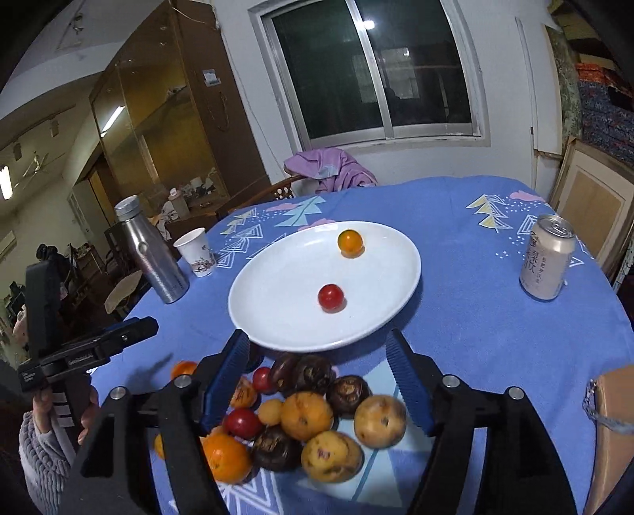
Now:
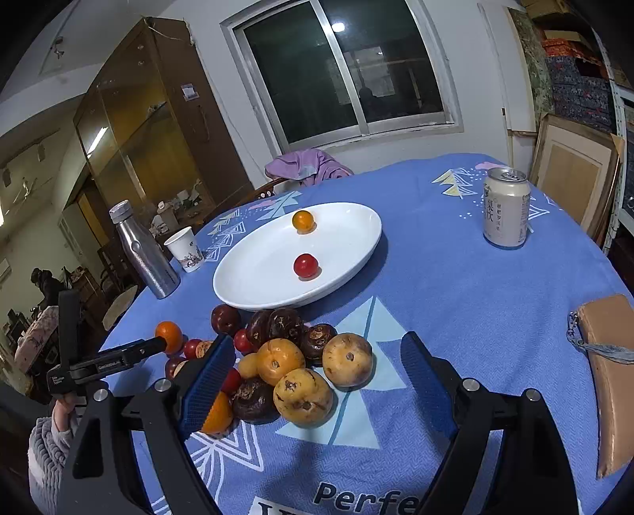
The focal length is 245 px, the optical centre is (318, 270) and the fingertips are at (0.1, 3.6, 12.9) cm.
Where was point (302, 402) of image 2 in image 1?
[333, 467]
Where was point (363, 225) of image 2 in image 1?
[402, 260]
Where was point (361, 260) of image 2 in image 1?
[399, 304]
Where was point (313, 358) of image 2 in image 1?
[342, 413]
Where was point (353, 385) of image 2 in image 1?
[383, 447]
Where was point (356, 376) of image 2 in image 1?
[388, 441]
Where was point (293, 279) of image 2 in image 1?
[317, 310]
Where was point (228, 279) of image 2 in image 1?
[245, 300]
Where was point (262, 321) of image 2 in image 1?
[288, 367]
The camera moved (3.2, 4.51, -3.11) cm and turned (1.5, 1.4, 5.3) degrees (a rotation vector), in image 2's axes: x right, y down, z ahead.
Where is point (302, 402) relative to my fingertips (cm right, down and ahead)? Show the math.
In image 1: (333, 467)
Lens distortion: too large to triangulate
Estimated depth ≈ 15.6 cm
Right of the camera ≈ -1.1 cm
Down from the camera ≈ 9.4 cm
From the fingertips = (right, down, depth) − fingertips = (-1.1, 9.4, 15.6) − (0.1, 3.6, 12.9) = (-1.2, 5.8, 2.7) cm
Between the fingers? no
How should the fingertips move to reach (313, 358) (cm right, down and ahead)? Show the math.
In image 1: (342, 413)
Lens distortion: too large to triangulate
Estimated depth ≈ 21.0 cm
Right of the camera ≈ -0.5 cm
Down from the camera ≈ 8.0 cm
From the fingertips = (right, down, depth) − fingertips = (-0.5, 8.0, 21.0) − (0.1, 3.6, 12.9) = (-0.6, 4.4, 8.1) cm
Between the fingers? no
